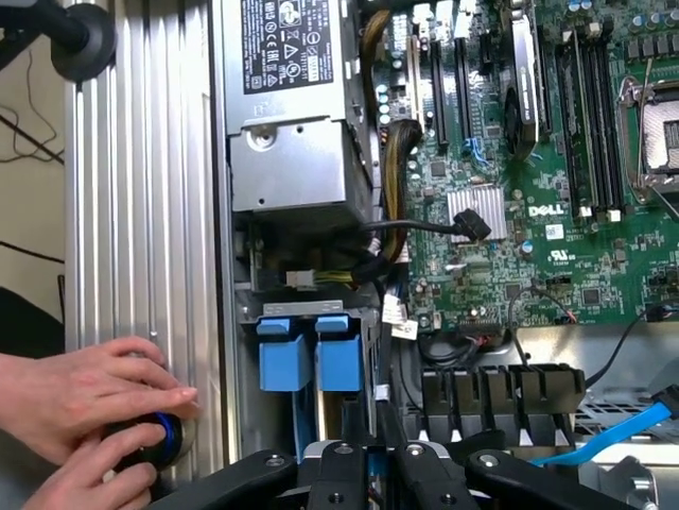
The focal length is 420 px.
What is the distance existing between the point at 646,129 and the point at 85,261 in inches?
21.02

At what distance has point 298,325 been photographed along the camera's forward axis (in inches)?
9.30

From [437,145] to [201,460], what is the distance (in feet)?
1.20

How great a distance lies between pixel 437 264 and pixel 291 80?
19.4 centimetres

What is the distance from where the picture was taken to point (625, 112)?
33.0cm

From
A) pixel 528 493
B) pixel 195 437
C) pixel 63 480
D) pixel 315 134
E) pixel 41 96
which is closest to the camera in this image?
pixel 528 493

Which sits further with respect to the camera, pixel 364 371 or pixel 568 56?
pixel 568 56

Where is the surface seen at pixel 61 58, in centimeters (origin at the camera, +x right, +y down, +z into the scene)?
(-30.1, -21.7, 44.7)

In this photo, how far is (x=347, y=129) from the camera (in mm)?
236

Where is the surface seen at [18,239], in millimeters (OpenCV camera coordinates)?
(-1145, -73, 1476)

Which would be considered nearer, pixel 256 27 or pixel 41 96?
pixel 256 27

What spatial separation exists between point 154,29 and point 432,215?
1.167ft

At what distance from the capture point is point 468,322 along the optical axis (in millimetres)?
342

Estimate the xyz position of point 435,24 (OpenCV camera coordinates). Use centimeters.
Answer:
(8.5, -20.6, 36.3)

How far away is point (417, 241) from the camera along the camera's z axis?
354 mm

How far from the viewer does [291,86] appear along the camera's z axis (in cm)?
22.5

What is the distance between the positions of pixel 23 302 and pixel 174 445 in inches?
35.36

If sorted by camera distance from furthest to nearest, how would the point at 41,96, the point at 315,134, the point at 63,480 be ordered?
the point at 41,96 > the point at 63,480 > the point at 315,134

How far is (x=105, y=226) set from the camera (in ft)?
1.44

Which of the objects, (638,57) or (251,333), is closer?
(251,333)

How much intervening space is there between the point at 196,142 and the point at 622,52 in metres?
0.39

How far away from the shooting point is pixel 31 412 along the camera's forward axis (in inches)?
13.34

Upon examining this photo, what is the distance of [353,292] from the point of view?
0.32 meters
